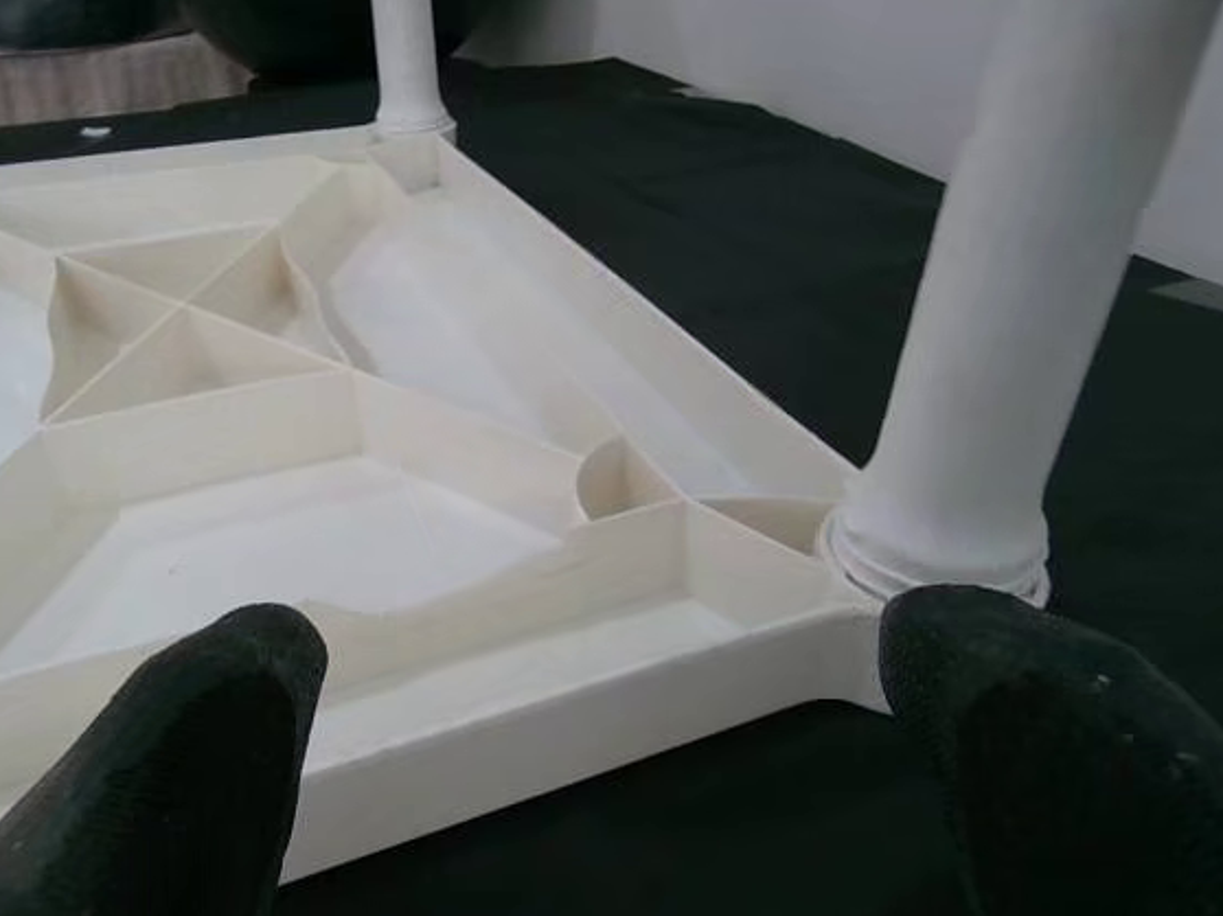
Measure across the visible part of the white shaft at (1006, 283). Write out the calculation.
Physical size ≈ 3.5 cm
Edges: (929, 261), (1107, 314)
Size in pixels = √((1107 - 929)² + (314 - 261)²) = 186 px
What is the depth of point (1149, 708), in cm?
6.6
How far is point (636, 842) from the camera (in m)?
0.20
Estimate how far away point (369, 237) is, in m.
0.47
